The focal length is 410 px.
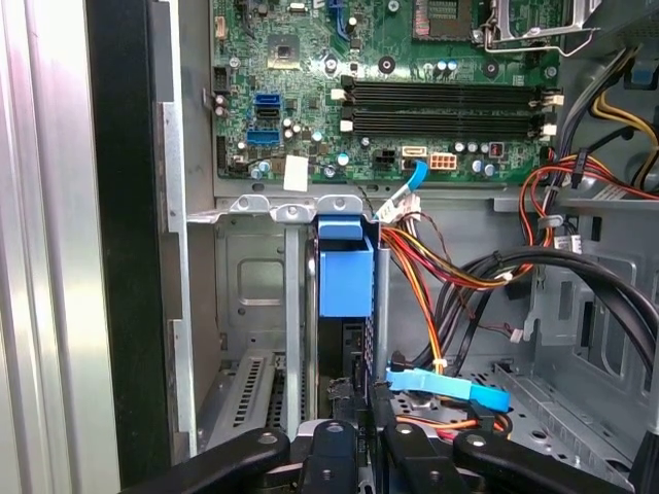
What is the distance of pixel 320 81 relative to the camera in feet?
0.94

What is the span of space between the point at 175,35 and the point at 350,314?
118mm

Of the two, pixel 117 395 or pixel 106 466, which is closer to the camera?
pixel 117 395

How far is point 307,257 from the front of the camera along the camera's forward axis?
168 mm

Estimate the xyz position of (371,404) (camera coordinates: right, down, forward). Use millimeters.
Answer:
(15, 53, 141)

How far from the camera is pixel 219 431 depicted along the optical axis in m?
0.21

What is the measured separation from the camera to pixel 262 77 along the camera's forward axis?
284 millimetres

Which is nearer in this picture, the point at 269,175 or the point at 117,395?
the point at 117,395

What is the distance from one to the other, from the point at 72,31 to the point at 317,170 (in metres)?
0.20

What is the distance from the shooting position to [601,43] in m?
0.28

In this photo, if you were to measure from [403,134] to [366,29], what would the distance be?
3.04 inches

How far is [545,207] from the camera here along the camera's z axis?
291mm

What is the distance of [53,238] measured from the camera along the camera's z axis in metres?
0.31

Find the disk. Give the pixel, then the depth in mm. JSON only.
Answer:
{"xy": [345, 283], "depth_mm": 162}

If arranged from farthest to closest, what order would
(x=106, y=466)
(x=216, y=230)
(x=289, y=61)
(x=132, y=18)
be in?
1. (x=106, y=466)
2. (x=216, y=230)
3. (x=289, y=61)
4. (x=132, y=18)

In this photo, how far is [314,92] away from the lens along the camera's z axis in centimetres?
28.6

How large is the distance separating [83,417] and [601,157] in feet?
1.51

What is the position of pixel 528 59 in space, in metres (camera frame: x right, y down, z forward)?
(0.142, -0.138, 0.288)
